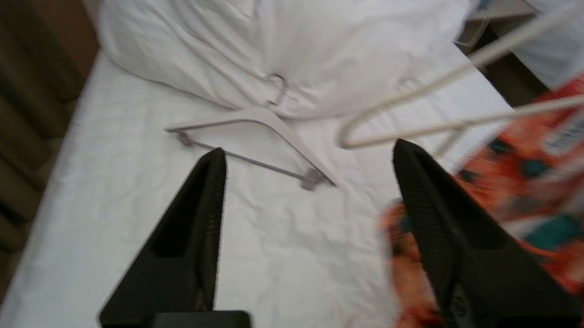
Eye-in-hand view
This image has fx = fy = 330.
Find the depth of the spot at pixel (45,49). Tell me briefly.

1.57 m from the camera.

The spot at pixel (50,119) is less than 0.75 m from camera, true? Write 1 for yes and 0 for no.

0

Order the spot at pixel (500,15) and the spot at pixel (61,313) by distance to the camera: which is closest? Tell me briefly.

The spot at pixel (61,313) is closer.

